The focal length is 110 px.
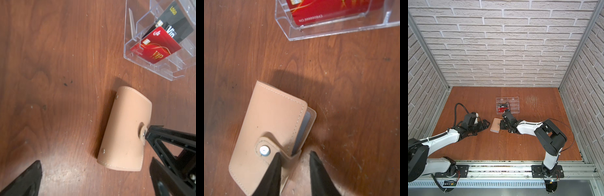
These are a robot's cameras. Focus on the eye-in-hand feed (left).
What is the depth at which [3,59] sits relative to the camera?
0.337 ft

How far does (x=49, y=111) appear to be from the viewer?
0.122 metres

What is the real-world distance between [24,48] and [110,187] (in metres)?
0.211

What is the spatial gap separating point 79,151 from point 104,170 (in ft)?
0.187

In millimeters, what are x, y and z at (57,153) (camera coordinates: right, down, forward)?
(-47, 61, 125)

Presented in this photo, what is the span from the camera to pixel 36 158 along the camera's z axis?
0.371 feet

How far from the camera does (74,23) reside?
0.469 feet

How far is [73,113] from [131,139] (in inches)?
3.81

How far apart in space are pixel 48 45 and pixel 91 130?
0.369 feet

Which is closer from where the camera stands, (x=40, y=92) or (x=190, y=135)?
(x=40, y=92)

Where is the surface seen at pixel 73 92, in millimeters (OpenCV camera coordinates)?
(-31, -6, 139)

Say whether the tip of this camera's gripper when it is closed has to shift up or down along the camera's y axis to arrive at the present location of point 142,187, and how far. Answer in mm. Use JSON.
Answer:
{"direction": "down", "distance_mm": 117}

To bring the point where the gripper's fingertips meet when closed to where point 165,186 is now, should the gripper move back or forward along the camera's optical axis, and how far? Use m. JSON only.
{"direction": "back", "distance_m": 0.022}

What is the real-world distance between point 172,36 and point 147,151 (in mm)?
209

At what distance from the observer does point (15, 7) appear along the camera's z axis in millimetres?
110

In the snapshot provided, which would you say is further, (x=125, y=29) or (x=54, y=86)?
(x=125, y=29)

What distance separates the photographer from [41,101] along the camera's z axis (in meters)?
0.119

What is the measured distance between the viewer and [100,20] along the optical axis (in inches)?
6.59

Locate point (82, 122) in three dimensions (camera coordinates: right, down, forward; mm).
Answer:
(-21, 31, 145)

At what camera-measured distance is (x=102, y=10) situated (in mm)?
171

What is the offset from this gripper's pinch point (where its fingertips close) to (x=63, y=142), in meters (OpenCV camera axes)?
(-0.040, -0.003, 0.036)

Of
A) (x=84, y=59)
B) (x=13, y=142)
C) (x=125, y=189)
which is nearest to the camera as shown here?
(x=13, y=142)

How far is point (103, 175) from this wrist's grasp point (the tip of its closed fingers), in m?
0.089

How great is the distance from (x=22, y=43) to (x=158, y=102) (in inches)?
10.89

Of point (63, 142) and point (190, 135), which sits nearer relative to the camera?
point (63, 142)

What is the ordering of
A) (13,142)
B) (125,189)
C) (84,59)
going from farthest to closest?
(125,189) > (84,59) > (13,142)

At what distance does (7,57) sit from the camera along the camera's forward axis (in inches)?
4.12
